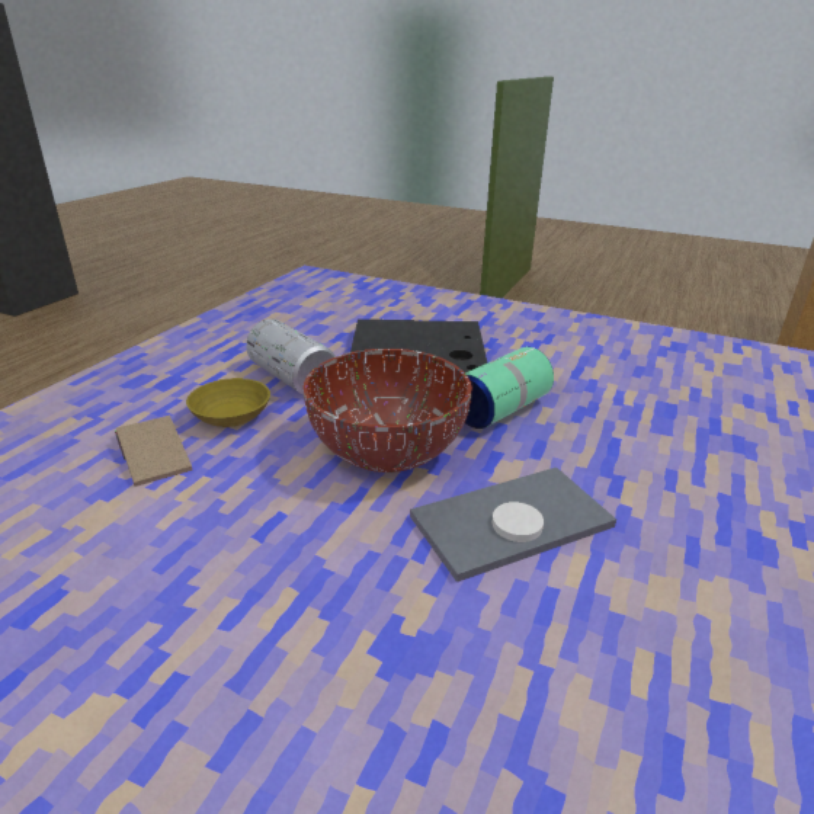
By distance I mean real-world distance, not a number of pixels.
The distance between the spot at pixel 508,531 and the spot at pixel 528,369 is 24.6 cm.
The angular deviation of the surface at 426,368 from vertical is 6 deg.
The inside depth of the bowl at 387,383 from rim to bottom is 7.7 cm.
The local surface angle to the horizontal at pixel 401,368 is 81 deg.
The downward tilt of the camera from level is 30 deg.
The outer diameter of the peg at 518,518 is 4.5 cm.
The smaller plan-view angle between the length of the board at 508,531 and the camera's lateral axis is 25 deg.
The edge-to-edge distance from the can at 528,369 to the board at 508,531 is 8.9 cm.
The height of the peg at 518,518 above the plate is 0.8 cm.
